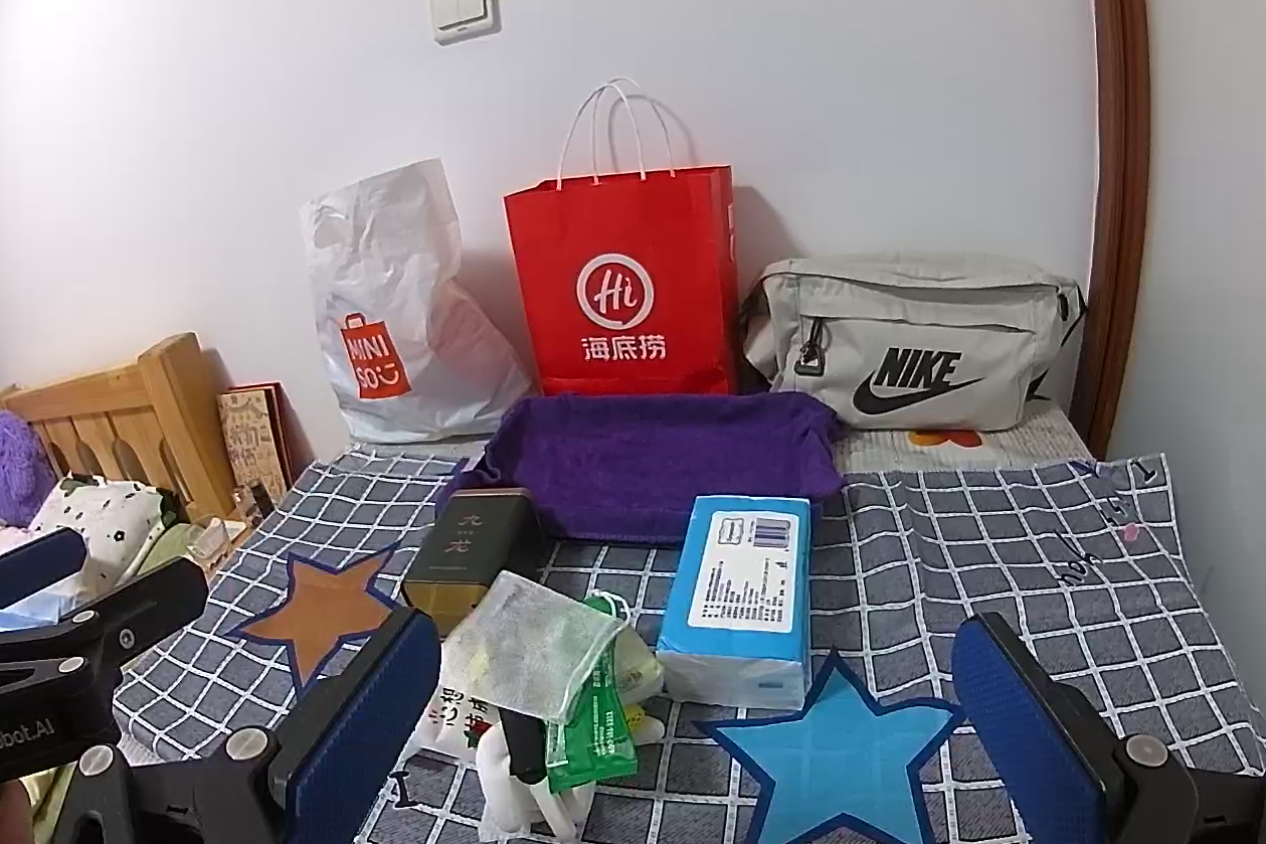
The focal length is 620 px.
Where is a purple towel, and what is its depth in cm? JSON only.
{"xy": [614, 468], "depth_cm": 62.6}
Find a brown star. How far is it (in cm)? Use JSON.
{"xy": [324, 609], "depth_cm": 46.1}
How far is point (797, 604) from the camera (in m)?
0.378
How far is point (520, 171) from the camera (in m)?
0.704
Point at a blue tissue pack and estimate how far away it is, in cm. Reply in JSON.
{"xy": [732, 641], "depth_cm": 35.6}
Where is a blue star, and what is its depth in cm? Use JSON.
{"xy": [833, 764], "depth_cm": 32.5}
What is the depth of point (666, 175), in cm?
58.8
